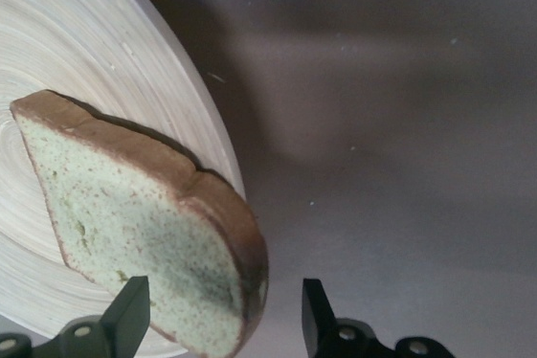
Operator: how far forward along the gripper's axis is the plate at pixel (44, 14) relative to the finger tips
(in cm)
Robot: 1.0
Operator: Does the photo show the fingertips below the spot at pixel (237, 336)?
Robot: no
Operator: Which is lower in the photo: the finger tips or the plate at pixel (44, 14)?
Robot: the finger tips
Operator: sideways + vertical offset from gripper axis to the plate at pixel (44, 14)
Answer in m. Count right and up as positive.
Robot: (-0.079, 0.123)
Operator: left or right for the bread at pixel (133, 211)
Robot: left
